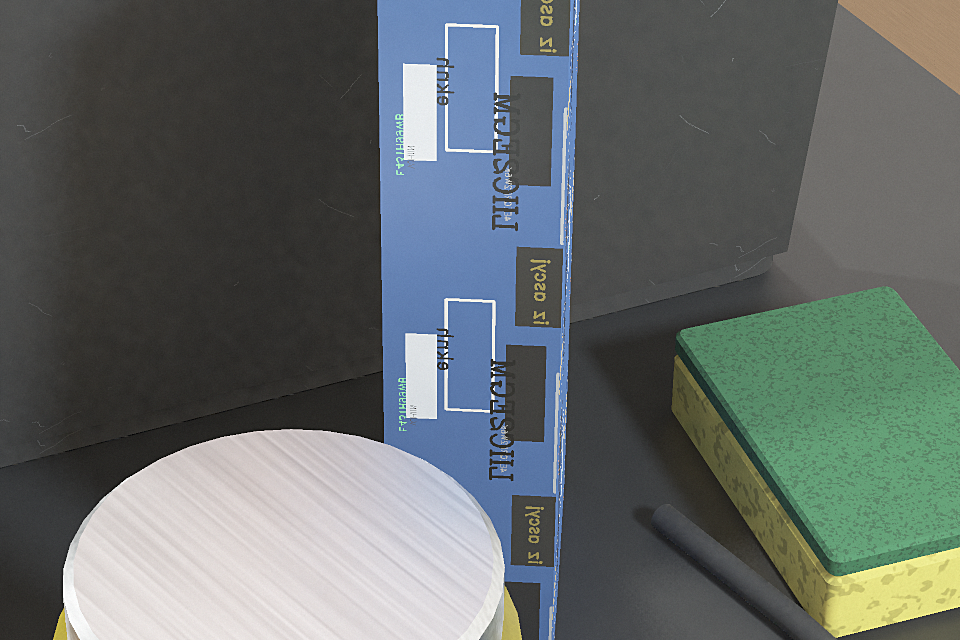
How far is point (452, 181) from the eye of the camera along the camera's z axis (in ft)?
1.860

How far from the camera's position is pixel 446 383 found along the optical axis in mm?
596

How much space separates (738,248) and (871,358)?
0.228ft

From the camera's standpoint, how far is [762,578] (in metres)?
0.684

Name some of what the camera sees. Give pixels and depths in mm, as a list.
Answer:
- sponge (835, 450): 691 mm

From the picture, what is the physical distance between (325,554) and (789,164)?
26.8 cm

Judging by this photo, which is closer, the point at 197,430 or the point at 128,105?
the point at 128,105

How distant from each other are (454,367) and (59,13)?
0.119m

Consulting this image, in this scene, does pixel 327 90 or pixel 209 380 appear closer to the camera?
pixel 327 90

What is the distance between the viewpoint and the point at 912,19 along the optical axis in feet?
6.411

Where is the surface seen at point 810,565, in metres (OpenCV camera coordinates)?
(0.075, 0.056, 0.673)

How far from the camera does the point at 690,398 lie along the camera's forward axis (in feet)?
2.382

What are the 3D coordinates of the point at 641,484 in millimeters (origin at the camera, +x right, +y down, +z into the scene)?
(39, 40, 721)

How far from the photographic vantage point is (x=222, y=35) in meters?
0.653

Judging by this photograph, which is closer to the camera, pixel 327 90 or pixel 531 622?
pixel 531 622

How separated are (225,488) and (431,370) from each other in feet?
0.212

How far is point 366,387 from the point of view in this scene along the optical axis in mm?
751

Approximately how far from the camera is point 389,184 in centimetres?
56.8
